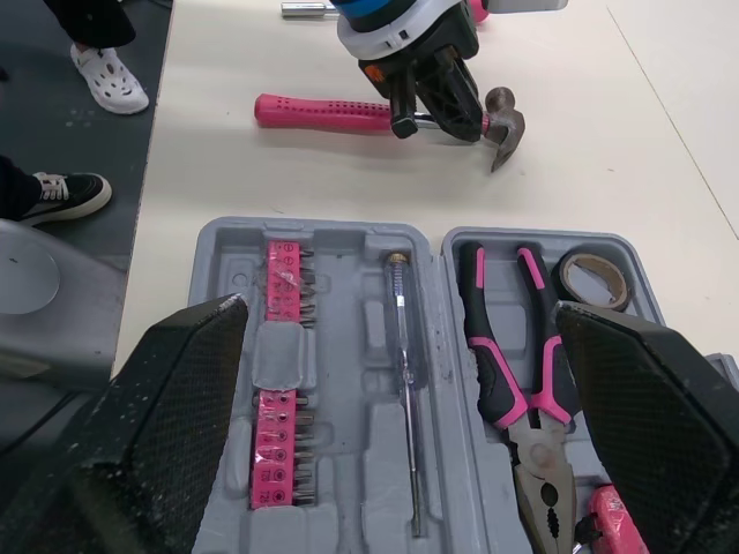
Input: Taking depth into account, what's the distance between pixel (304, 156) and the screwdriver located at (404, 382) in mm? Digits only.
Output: 163
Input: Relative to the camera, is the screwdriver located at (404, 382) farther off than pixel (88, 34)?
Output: No.
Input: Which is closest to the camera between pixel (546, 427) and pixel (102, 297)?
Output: pixel (546, 427)
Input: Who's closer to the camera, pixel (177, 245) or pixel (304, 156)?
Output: pixel (177, 245)
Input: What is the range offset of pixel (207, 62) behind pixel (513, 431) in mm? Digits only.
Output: 122
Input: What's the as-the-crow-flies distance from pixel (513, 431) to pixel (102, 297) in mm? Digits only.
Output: 294
